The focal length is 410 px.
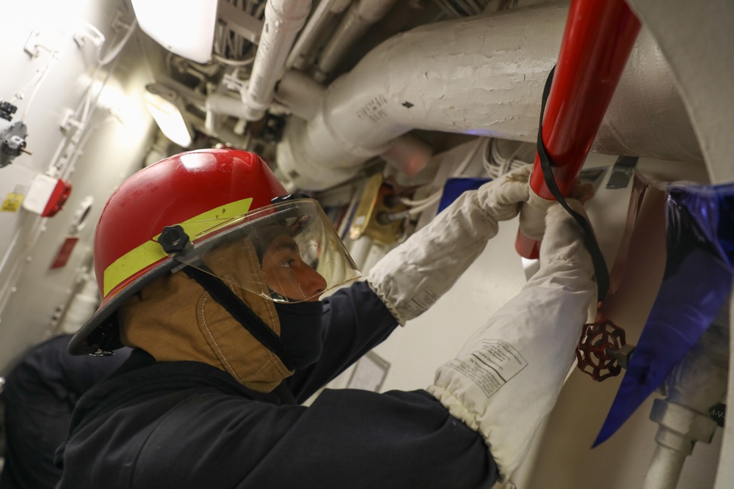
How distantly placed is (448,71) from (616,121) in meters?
0.40

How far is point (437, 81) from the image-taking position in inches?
38.2

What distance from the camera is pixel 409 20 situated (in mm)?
1474

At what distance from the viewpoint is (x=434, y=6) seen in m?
1.38

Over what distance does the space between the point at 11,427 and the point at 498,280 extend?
1922 millimetres

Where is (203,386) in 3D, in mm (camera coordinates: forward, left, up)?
(724, 291, -254)

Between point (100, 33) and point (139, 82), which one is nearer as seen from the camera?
point (100, 33)

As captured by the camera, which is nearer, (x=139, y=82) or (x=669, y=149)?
(x=669, y=149)

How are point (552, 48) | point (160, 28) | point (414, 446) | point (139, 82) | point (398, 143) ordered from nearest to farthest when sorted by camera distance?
point (414, 446) → point (552, 48) → point (160, 28) → point (398, 143) → point (139, 82)

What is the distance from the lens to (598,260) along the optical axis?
73cm

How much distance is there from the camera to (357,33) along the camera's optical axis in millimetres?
1405

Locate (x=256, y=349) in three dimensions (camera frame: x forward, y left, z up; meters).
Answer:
(0.84, 0.23, -0.22)

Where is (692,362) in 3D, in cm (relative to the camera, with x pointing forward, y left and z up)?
(40, -32, -12)

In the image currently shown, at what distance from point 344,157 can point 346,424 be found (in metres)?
1.35

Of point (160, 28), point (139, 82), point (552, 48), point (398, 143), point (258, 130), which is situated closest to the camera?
point (552, 48)

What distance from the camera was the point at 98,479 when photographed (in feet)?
1.97

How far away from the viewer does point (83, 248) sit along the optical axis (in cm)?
234

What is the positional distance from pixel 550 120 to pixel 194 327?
73 centimetres

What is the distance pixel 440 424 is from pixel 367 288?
603 millimetres

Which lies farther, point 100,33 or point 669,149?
point 100,33

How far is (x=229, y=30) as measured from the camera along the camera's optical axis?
5.47 feet

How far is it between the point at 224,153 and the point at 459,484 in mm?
808

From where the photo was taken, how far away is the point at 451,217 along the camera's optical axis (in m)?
0.99
